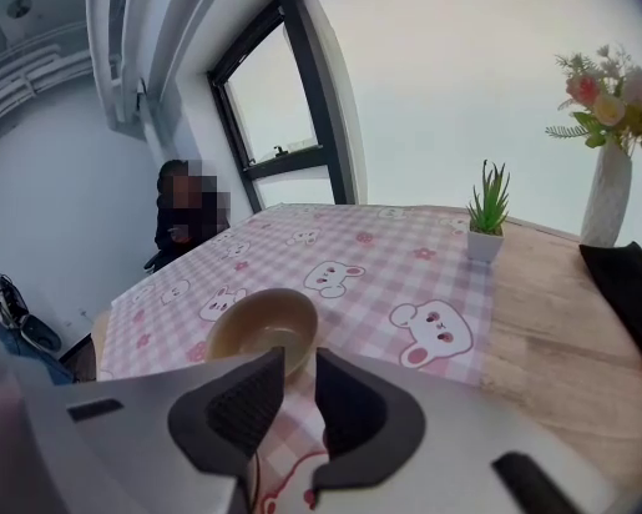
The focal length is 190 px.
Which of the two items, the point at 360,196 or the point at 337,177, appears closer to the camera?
the point at 337,177

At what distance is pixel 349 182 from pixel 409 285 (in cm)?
77.6

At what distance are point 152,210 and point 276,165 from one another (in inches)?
59.83

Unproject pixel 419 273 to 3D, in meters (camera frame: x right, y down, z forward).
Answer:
(0.141, 0.024, 0.256)

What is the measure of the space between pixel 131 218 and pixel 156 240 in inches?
33.98

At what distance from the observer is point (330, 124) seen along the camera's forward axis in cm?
73.5

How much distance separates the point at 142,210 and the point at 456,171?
252.3 centimetres

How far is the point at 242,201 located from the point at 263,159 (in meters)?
0.400

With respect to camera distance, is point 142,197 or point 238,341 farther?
point 142,197

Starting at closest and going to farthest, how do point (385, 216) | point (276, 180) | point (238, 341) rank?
point (238, 341) < point (385, 216) < point (276, 180)

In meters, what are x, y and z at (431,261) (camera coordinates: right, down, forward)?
(0.171, 0.007, 0.272)

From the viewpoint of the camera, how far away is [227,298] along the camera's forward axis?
29.9 cm

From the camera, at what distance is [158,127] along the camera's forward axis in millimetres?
1252

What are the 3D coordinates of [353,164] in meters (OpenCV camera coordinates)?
(0.167, -0.461, 0.881)

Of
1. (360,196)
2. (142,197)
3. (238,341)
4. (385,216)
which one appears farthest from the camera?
(142,197)

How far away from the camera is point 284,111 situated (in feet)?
3.048

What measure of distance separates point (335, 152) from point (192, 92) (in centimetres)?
123.7

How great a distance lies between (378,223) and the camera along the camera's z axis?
0.416m

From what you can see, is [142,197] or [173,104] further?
[142,197]

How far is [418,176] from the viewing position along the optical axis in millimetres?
738

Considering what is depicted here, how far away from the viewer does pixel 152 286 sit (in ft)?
1.315

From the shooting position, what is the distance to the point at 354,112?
0.740 m

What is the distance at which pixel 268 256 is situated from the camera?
40.0cm
